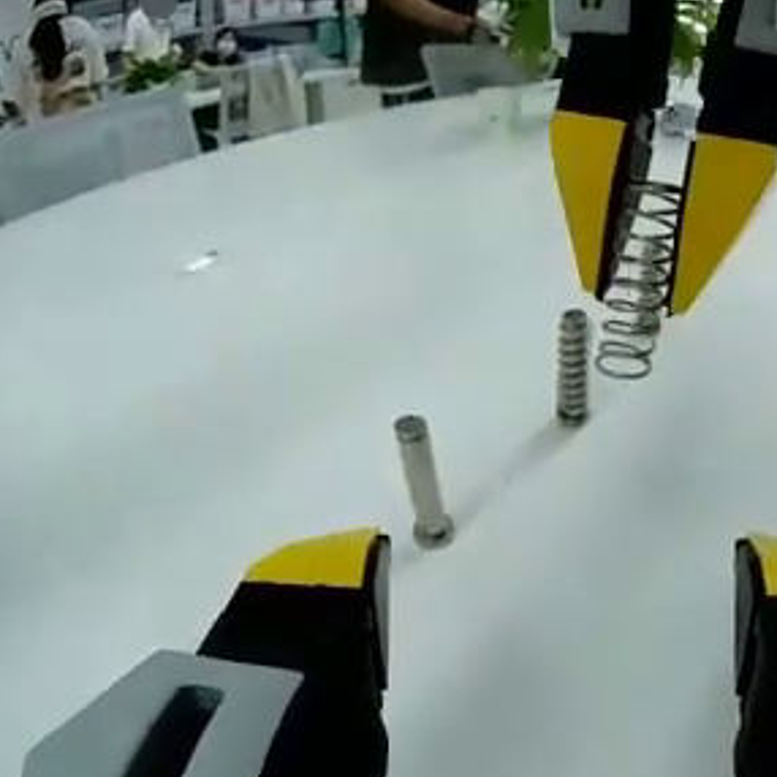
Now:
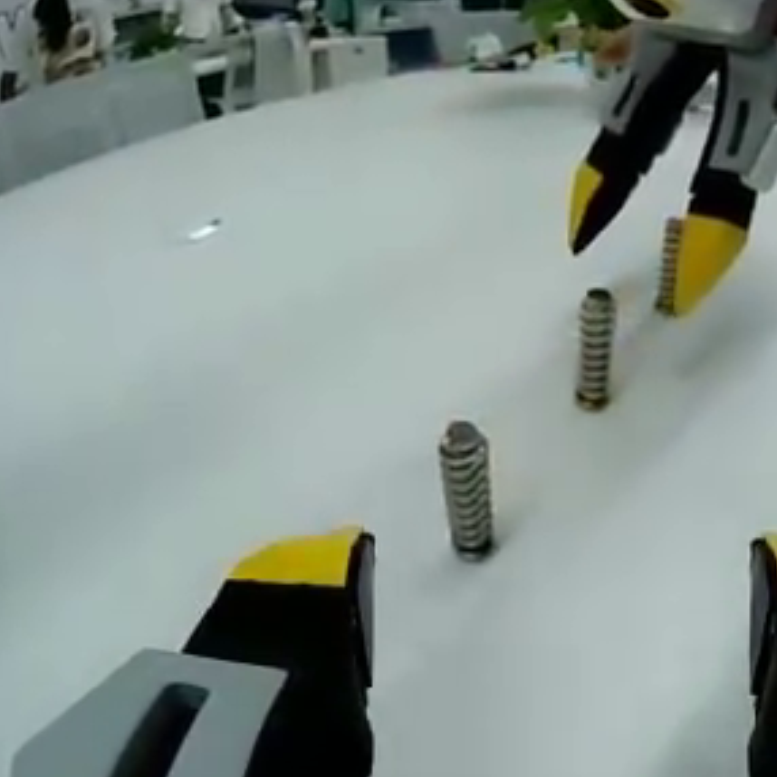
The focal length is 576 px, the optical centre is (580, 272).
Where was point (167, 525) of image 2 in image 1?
[167, 538]
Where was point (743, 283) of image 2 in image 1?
[722, 302]
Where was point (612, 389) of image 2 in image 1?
[591, 406]
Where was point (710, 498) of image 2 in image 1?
[685, 507]
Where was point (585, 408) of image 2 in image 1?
[566, 425]
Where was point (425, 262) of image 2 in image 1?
[414, 289]
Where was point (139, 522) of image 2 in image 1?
[141, 536]
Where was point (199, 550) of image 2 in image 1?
[198, 560]
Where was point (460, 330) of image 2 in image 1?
[447, 353]
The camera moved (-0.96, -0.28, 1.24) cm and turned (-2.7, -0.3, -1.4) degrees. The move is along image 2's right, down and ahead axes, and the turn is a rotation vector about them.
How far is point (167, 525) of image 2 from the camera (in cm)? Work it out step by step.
Match in image 1: (167, 538)
Lens distortion: too large to triangulate
Estimated depth ≈ 17.3 cm
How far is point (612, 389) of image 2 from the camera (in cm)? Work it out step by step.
Match in image 1: (591, 406)
Lens distortion: small
Corrected for the turn = (591, 406) rotated by (2.7, 0.3, 1.4) degrees = (591, 378)
Disparity in x = 591 − 612 = -21 px
Pixels from centre = 591 − 580 = 11 px
Depth = (focal length × move right − pixels from centre × move ahead) ÷ disparity = (576 × (-0.96) − 11 × 1.24) ÷ (-21) = (-552.96 − 13.64) ÷ (-21) = -566.6 ÷ (-21) = 27.0 cm
